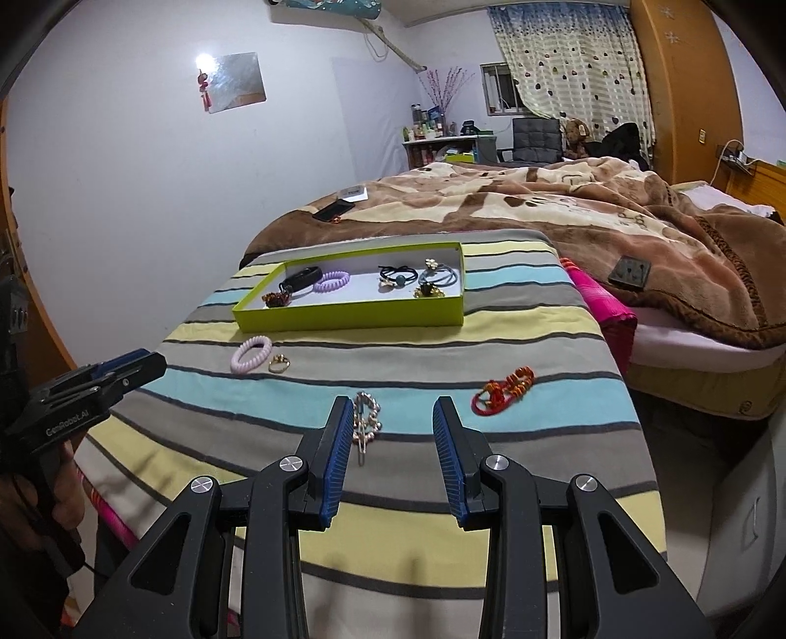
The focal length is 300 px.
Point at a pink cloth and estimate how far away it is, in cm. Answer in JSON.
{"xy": [618, 322], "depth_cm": 38.2}
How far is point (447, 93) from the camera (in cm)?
219.9
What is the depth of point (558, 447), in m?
0.164
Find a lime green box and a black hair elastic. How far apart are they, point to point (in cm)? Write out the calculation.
Lime green box: at (361, 304), depth ≈ 29.8 cm
Black hair elastic: at (405, 274), depth ≈ 40.3 cm
Gap in the image plane ≈ 7.0 cm
Depth gap = 40.3 - 29.8 = 10.5 cm
Distance = sqrt(gap in the image plane^2 + depth gap^2) = sqrt(7.0^2 + 10.5^2) = 12.6 cm
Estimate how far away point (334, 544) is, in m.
0.140
